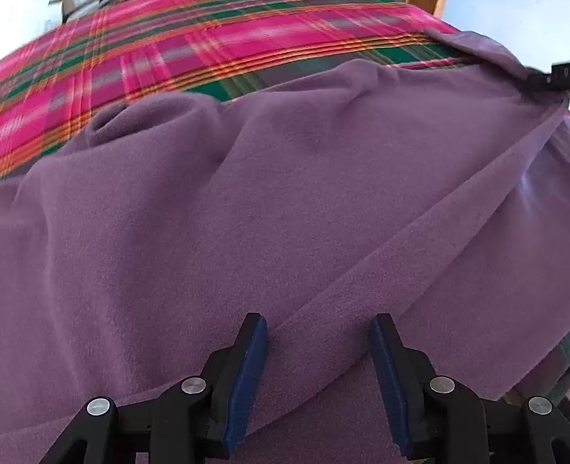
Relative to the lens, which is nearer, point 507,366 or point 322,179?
point 507,366

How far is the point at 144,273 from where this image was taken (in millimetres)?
124

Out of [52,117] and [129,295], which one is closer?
[129,295]

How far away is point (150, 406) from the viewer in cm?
7.5

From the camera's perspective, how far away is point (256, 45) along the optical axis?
0.290 m

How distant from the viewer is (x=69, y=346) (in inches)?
4.26

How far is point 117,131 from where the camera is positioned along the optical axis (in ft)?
0.478

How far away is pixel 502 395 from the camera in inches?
4.15

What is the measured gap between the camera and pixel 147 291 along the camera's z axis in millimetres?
121

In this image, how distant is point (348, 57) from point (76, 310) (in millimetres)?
295

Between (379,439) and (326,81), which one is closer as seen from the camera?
(379,439)

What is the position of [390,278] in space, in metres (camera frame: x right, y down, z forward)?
(0.044, 0.019, 0.132)

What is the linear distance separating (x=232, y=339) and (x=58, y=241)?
9.0cm

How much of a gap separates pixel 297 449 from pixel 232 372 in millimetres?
45

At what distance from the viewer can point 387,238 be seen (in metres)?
0.146

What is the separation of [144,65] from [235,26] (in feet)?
0.399

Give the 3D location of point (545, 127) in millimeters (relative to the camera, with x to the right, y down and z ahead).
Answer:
(207, -87, 196)

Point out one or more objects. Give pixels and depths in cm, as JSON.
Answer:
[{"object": "purple fleece garment", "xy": [227, 211], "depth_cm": 14.6}, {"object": "pink plaid bedspread", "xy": [195, 45], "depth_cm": 29.3}]
